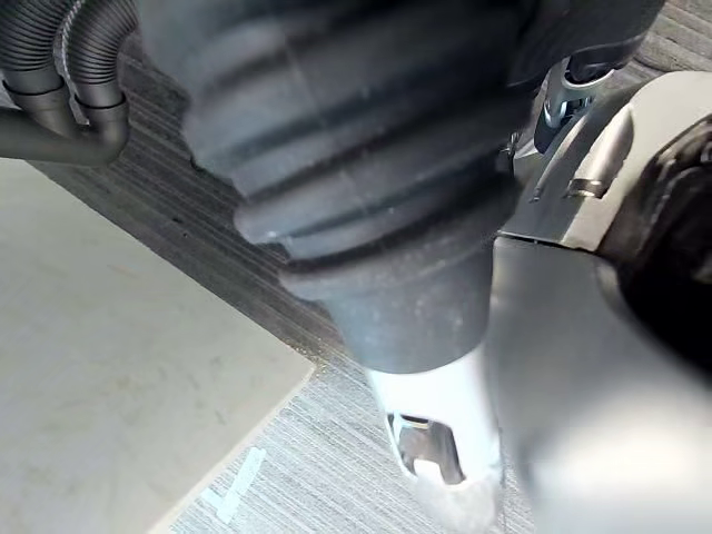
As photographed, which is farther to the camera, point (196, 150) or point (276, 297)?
point (276, 297)

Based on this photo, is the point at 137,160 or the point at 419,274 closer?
the point at 419,274

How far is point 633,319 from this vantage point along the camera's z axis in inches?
3.55

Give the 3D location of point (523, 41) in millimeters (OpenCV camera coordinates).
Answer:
(28, -38, 53)

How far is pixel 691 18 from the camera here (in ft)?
1.437

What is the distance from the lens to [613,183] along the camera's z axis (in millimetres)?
100

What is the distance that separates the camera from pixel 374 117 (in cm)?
4.5

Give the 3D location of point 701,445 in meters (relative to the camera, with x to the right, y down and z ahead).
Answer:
(0.082, 0.038, 0.075)

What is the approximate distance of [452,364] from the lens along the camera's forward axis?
6.3 centimetres

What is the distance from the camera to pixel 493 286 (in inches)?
4.31

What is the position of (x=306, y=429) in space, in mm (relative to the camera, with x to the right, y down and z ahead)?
(-78, 288, 648)

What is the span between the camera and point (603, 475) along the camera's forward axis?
8.2cm

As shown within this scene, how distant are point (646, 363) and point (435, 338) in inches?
2.55

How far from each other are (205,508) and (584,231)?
2.899 feet

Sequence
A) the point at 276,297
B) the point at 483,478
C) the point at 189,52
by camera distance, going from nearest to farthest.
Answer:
the point at 189,52
the point at 483,478
the point at 276,297

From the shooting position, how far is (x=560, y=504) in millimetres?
88

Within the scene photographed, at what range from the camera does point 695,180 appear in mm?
96

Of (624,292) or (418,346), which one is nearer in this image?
(418,346)

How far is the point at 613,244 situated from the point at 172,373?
0.476 m

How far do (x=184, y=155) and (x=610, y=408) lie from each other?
26.99 inches

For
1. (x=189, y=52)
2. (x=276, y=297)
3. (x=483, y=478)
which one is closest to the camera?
(x=189, y=52)

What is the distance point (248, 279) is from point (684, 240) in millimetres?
595

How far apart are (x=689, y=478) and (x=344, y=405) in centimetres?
58.7
